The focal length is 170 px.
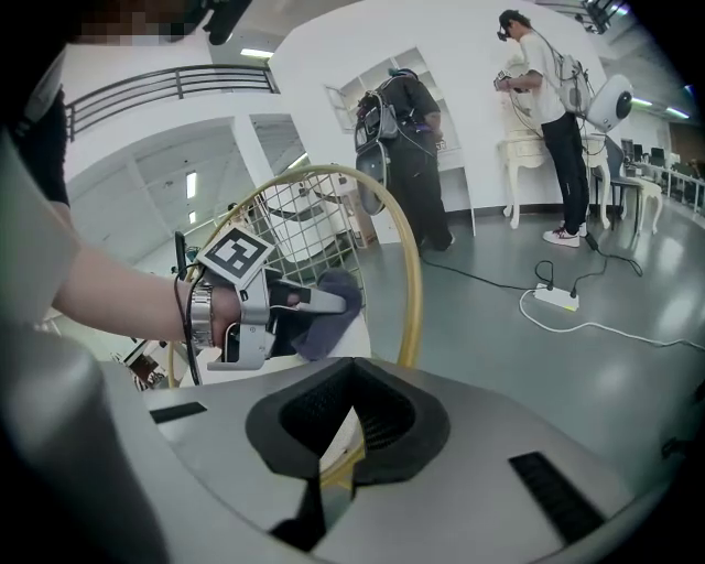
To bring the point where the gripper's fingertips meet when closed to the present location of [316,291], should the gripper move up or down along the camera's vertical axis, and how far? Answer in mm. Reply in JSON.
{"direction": "up", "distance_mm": 37}

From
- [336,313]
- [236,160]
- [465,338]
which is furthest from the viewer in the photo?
[236,160]

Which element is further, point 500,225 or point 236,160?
point 236,160

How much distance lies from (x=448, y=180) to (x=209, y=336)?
2.204 m

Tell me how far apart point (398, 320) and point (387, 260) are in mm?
759

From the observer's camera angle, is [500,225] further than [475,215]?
No

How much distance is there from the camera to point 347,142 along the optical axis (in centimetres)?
185.3

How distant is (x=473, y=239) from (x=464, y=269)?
1.577 ft

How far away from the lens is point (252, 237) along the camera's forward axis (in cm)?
17.5

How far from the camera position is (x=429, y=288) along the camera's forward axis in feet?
3.196

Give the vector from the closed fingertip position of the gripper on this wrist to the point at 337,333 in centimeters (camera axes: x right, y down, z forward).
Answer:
(-1.3, 1.8, 10.1)

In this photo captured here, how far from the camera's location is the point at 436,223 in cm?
118.0

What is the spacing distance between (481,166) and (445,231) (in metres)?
0.965

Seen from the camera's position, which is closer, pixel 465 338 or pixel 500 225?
pixel 465 338

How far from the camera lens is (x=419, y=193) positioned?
1.064m

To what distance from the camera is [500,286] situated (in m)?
0.720

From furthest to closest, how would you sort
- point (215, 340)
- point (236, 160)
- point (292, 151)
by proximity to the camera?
point (292, 151) > point (236, 160) > point (215, 340)

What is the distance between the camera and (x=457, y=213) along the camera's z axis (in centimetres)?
172.6

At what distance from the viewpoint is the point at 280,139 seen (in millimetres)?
3181

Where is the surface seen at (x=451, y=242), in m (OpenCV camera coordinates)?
(0.839, -0.302, 1.293)

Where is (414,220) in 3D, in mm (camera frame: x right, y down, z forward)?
(509, -473, 1291)

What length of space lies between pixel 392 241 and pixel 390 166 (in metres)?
0.907

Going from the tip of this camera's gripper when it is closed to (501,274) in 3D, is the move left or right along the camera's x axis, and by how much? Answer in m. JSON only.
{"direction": "right", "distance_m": 0.869}

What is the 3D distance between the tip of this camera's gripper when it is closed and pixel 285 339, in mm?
124

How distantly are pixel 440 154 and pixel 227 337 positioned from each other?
1629 mm

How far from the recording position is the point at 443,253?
1214 mm

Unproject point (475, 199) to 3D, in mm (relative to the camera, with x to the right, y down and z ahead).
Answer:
(1367, -876, 1521)
